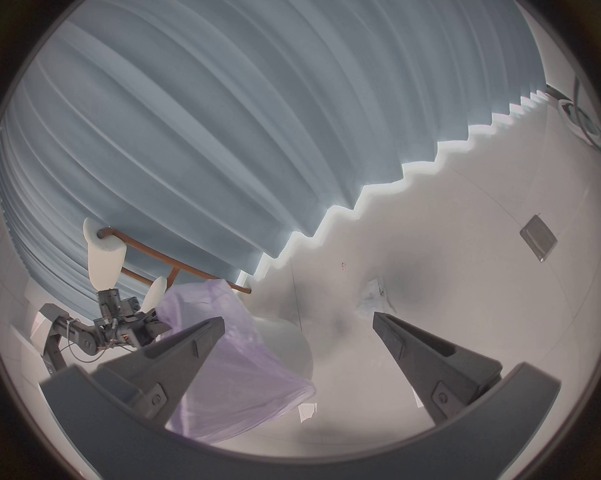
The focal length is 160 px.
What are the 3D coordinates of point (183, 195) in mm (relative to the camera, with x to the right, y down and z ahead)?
(-385, -152, 456)

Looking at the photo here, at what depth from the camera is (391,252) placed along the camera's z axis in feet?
1.600

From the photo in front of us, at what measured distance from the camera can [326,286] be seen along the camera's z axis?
1.888 feet

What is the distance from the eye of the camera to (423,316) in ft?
1.112

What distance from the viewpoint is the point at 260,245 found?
0.699 m

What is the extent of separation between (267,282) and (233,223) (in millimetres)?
347

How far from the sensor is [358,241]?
59.0 centimetres

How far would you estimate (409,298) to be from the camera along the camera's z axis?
0.386 m

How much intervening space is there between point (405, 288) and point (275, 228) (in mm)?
560

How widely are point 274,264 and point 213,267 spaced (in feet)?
1.102

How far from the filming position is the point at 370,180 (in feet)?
2.055

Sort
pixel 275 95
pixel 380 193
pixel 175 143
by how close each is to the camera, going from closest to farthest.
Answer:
pixel 275 95 < pixel 175 143 < pixel 380 193

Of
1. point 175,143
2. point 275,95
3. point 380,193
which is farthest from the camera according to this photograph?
point 380,193

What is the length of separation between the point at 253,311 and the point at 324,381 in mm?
467

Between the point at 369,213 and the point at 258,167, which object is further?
the point at 369,213

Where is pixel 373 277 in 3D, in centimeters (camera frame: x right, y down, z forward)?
(23.6, 11.9, 48.5)

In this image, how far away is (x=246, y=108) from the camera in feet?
1.280

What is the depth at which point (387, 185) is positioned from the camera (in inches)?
24.95

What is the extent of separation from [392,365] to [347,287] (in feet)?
0.904

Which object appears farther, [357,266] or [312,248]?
[312,248]

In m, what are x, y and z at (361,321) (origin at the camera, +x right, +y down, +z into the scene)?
(0.184, 0.242, 0.437)

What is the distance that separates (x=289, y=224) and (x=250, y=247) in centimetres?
24.6
